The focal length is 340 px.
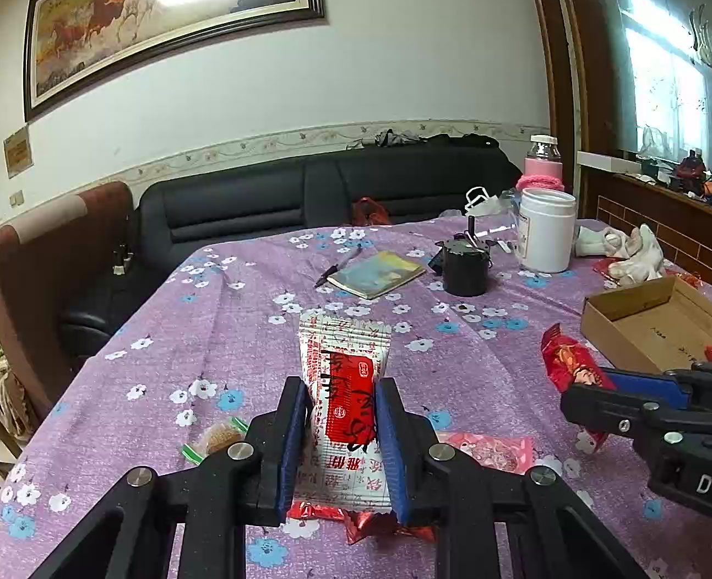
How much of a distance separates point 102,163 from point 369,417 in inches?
79.92

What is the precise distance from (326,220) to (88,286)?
1.042m

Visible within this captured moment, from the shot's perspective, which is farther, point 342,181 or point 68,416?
point 342,181

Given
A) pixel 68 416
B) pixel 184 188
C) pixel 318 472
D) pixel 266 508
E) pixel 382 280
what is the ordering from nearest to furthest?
1. pixel 266 508
2. pixel 318 472
3. pixel 68 416
4. pixel 382 280
5. pixel 184 188

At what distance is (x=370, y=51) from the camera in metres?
1.349

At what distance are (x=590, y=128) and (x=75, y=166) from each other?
2634mm

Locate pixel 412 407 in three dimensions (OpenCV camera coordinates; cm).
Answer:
(4.3, 8.7, 23.7)

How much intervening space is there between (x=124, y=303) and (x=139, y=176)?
2.765ft

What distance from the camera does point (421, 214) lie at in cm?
141.1

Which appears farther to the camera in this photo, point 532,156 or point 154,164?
point 154,164

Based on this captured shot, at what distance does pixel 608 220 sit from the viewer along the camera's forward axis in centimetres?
107.2

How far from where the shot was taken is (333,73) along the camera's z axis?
138.5cm

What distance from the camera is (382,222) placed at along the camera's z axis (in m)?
1.126

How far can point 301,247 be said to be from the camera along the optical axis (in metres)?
0.572

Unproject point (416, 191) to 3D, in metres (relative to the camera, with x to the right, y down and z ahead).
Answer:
(0.267, -0.427, 1.421)

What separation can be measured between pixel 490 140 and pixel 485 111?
0.652 feet

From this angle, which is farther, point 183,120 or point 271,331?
point 183,120

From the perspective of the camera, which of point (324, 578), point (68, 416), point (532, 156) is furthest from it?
point (532, 156)

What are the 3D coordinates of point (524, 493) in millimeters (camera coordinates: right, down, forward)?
(41, 48, 63)

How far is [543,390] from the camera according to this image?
233 millimetres

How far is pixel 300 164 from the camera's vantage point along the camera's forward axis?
1.393 m

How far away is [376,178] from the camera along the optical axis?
139.0 centimetres

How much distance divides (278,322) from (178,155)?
153.6 centimetres
